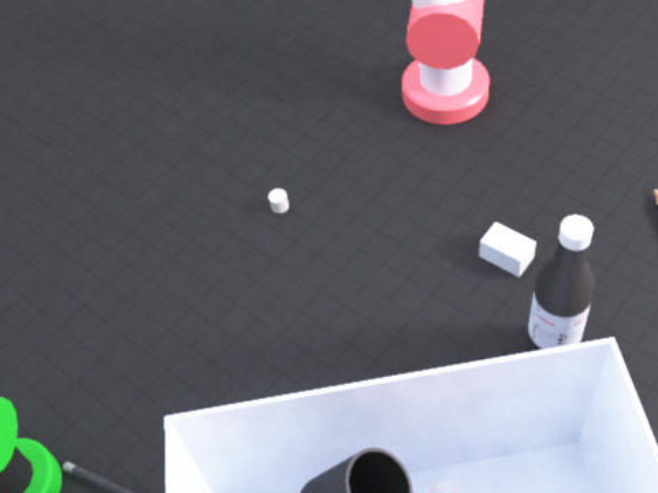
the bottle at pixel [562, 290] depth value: 84.7 centimeters.
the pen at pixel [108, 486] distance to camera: 93.1 centimeters.
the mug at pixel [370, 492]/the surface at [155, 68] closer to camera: The mug at pixel [370, 492].
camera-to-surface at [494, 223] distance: 105.8 centimeters.
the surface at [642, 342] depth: 97.6 centimeters.
